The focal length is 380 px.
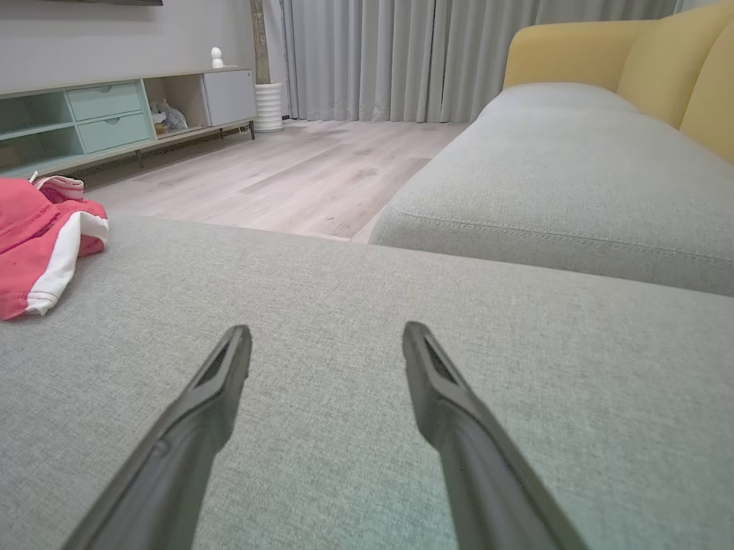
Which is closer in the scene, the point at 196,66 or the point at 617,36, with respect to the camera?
the point at 617,36

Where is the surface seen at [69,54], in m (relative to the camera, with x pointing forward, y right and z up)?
(1.914, -1.603, 1.207)

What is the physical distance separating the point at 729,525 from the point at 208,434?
17.4cm

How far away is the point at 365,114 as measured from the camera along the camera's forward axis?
3.623 meters

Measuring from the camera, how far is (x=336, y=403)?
0.169 m

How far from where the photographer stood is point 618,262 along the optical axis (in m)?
0.462

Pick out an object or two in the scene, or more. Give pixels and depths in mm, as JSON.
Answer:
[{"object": "low cabinet", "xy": [83, 115], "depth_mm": 1717}, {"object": "yellow backrest", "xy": [712, 83], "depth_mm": 1069}]

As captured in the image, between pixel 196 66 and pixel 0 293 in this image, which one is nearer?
pixel 0 293

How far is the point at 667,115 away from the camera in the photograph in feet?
4.285

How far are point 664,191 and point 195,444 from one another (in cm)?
63.7

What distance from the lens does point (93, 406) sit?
0.164 m

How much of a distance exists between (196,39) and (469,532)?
3370 millimetres

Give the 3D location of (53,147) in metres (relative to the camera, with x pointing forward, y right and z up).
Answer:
(1.790, -1.610, 0.665)

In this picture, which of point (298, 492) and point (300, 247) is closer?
point (298, 492)

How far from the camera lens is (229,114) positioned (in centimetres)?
261.8

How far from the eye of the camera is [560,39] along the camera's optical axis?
2.345 meters

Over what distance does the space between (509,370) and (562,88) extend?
2167 millimetres

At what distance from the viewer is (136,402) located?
0.544ft
